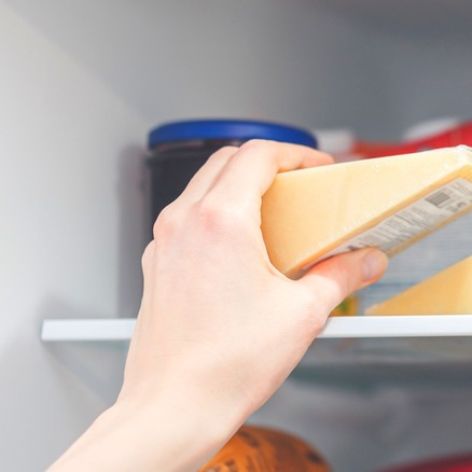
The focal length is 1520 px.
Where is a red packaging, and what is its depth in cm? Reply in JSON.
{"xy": [455, 136], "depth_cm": 87.8}
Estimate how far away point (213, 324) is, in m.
0.679
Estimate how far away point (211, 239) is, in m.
0.689
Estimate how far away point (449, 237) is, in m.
0.857
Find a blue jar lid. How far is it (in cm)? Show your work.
Location: (228, 130)
Opposite edges: (151, 130), (315, 137)
Apparent size = sqrt((315 - 151)^2 + (137 - 130)^2) = 164 px
True size: about 8.6 cm
Depth = focal length * true size / apparent size = 1520 * 8.6 / 164 = 79.7 cm
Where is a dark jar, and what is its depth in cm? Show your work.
Location: (196, 150)
Opposite edges: (149, 171), (306, 130)
Apparent size = sqrt((306 - 149)^2 + (171 - 130)^2) = 162 px
True size: about 8.5 cm
Depth = focal length * true size / apparent size = 1520 * 8.5 / 162 = 79.8 cm
